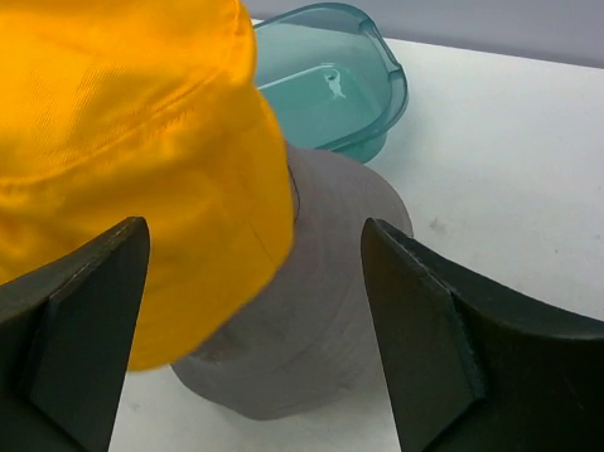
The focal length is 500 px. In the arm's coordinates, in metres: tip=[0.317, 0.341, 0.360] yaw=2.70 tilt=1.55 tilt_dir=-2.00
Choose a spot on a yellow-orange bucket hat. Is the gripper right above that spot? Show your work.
Yellow-orange bucket hat: at (64, 97)
Spot straight below the gripper: (395, 434)
Offset right in the picture ≈ -0.052 m
Offset up in the picture ≈ 0.040 m
Picture right, in the arm's axes = (cos(yaw), sin(yaw)) = (cos(2.70), sin(2.70)) = (-0.904, 0.427)
Picture up, in the arm's axes = (-sin(yaw), cos(yaw)) = (-0.427, -0.904)
Move = offset right × picture right + offset up × picture up = -0.052 × (-0.904, 0.427) + 0.040 × (-0.427, -0.904) = (0.030, -0.058) m
New position = tip + move = (0.317, 0.341) + (0.030, -0.058) = (0.347, 0.283) m
Length of the move = √(0.030² + (-0.058)²) = 0.065 m
Lined up (within 0.02 m)? 0.065 ≥ 0.02, so no
